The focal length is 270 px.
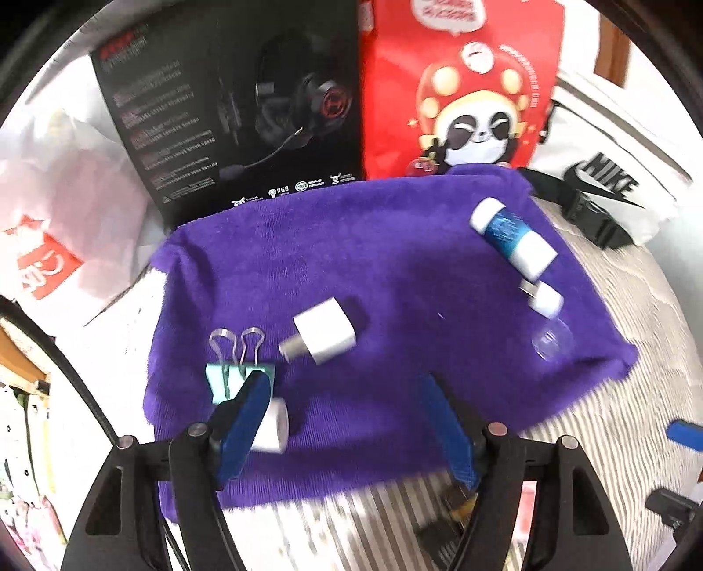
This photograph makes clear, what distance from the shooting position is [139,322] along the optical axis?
200 mm

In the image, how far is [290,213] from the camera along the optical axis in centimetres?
21.2

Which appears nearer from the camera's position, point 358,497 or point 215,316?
point 358,497

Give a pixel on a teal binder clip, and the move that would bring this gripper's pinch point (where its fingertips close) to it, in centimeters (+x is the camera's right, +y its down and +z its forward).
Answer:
[237,374], offset (-6.5, 0.7, 1.8)

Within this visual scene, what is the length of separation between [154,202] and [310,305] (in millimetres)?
186

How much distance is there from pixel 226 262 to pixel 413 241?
0.16m

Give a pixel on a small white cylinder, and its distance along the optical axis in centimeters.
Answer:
(273, 424), 12.7 centimeters

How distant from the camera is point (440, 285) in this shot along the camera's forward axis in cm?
19.7

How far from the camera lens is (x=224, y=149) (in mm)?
184

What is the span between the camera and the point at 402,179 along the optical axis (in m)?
0.21

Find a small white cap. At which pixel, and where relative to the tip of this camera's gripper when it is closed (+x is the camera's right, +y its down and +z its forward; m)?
(547, 299), offset (0.153, -0.039, 0.033)

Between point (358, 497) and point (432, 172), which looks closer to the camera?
point (358, 497)

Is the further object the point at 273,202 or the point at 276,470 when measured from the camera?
the point at 273,202

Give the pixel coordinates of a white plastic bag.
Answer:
[57, 229]

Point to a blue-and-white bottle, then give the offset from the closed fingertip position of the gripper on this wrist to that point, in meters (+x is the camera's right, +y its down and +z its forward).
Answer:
(512, 237), offset (0.134, -0.089, 0.054)

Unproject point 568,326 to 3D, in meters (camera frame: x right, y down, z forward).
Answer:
(0.187, 0.018, 0.171)

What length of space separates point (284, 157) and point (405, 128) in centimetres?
11.2

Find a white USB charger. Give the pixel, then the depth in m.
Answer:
[323, 336], 0.154 m

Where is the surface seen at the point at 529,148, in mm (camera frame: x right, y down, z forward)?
(230, -198, 240)

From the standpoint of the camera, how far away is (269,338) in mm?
181

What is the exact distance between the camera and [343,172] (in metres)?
0.24

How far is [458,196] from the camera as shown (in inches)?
8.80

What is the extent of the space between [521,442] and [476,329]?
0.409 ft
